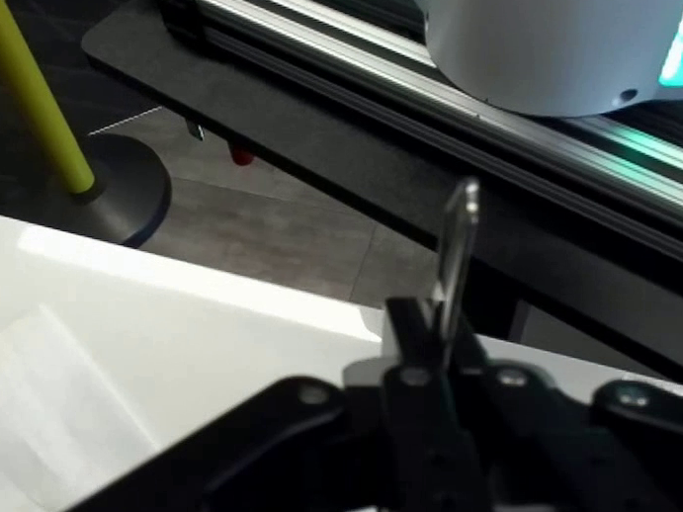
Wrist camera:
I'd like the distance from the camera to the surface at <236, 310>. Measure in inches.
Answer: 13.3 inches
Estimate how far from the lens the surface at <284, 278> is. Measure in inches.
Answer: 57.1 inches
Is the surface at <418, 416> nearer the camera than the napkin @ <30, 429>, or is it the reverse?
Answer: The surface at <418, 416>
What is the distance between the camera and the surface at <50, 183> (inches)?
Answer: 63.0 inches
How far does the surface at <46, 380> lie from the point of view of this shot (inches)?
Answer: 12.5 inches
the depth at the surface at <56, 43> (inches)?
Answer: 76.8 inches
